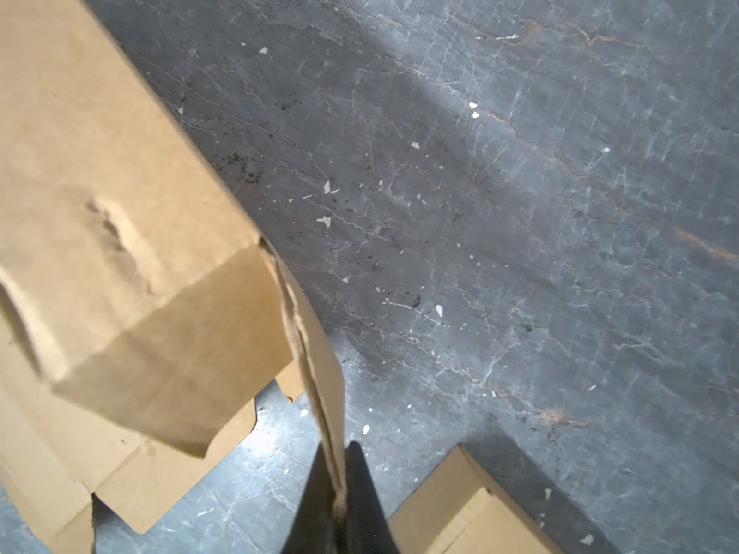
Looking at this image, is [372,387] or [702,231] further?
[702,231]

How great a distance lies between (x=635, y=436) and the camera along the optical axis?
0.881ft

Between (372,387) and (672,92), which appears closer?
(372,387)

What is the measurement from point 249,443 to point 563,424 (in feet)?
0.816

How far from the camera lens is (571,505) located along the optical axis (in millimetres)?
263

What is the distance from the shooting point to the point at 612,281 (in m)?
0.266

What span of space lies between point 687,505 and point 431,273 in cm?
26.7

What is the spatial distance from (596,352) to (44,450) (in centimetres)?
38.3

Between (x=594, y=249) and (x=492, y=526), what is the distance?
0.671ft

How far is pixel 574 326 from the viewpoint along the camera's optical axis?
263 millimetres

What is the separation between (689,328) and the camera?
10.73 inches

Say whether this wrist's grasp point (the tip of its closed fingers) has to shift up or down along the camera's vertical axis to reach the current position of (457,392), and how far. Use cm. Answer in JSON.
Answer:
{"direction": "down", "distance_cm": 3.5}

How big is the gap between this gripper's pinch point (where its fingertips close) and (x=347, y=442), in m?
0.167

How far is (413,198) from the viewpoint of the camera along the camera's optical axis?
0.819 feet

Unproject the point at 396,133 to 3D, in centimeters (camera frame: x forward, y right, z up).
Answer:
(24.8, 1.9, 10.6)

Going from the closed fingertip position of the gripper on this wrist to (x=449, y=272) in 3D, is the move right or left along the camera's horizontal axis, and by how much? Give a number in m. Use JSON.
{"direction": "right", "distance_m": 0.071}

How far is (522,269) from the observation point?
25.9cm

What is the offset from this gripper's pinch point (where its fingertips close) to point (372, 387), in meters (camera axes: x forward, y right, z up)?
(0.153, 0.011, -0.031)

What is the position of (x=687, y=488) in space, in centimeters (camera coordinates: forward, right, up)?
(27.3, 25.0, -15.7)

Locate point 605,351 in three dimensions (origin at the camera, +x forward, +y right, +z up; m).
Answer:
(0.266, 0.185, -0.055)

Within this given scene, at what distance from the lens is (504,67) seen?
25.7cm

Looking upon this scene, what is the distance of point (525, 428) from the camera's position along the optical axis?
0.259 metres

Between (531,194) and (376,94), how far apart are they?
0.469 feet

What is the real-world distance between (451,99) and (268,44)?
14.9 centimetres
